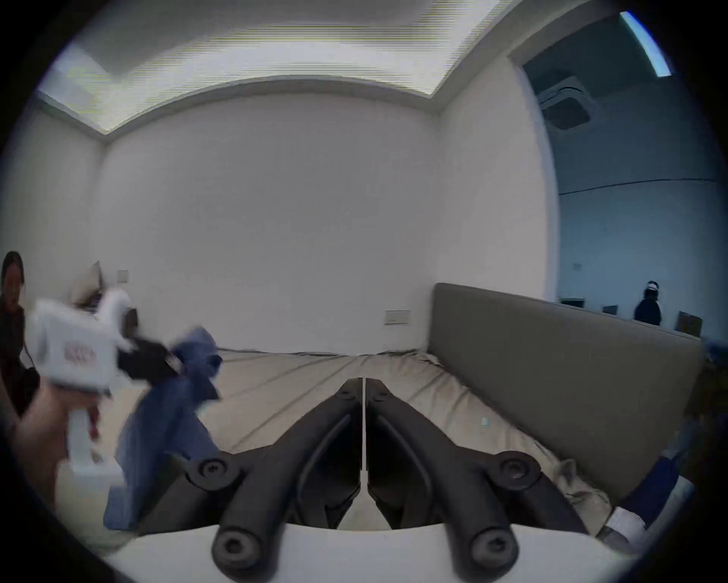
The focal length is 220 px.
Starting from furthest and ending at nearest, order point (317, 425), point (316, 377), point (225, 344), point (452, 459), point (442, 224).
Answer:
1. point (442, 224)
2. point (225, 344)
3. point (316, 377)
4. point (317, 425)
5. point (452, 459)

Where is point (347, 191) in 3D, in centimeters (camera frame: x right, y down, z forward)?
(-10.6, -63.3, 126.3)

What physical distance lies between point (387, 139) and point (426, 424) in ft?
5.380

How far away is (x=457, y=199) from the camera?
1.222 metres

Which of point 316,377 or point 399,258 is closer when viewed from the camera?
point 316,377

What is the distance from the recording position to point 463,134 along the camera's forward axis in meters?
1.068

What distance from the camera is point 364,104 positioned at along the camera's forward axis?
1186mm

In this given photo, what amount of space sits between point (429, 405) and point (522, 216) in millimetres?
925

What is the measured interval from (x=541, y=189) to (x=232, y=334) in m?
1.832

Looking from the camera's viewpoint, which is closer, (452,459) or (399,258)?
(452,459)

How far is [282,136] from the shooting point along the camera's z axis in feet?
3.689

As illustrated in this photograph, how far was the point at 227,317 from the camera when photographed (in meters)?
1.208

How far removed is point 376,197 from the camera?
1.302m

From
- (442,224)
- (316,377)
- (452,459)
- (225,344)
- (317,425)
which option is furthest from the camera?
(442,224)

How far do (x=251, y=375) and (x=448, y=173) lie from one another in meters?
1.775

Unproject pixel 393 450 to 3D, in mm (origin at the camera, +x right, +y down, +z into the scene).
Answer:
(11, 58, 65)

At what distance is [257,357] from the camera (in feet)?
3.907

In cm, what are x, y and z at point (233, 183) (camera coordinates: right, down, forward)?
(-83.8, -69.4, 110.7)

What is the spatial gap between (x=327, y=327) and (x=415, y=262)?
2.364ft

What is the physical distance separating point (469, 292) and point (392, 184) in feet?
2.762

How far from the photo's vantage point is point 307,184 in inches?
47.59

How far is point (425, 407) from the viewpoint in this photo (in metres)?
0.828

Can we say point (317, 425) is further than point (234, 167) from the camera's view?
No
